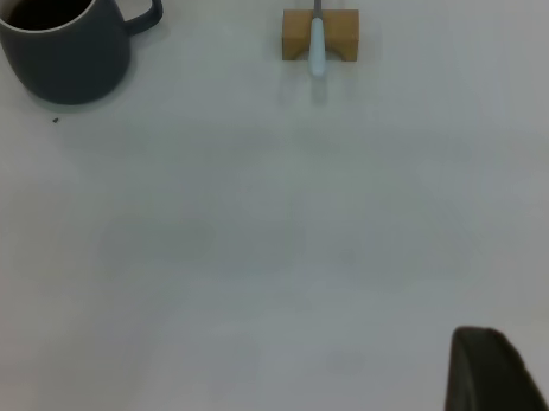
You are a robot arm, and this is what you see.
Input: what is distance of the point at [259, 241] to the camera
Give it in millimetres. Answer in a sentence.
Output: The point at [259, 241] appears at a camera distance of 521mm.
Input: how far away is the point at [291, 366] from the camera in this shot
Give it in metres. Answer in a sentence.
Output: The distance between the lens and the point at [291, 366] is 0.479m.
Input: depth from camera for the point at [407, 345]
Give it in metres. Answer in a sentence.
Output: In camera coordinates, the point at [407, 345] has a depth of 0.484m.
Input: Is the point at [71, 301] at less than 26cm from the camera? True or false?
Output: False
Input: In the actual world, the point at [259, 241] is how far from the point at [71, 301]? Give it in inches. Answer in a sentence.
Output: The distance of the point at [259, 241] from the point at [71, 301] is about 5.4in.
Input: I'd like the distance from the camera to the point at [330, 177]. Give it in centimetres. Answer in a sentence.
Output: From the lens, the point at [330, 177] is about 54.4cm away.
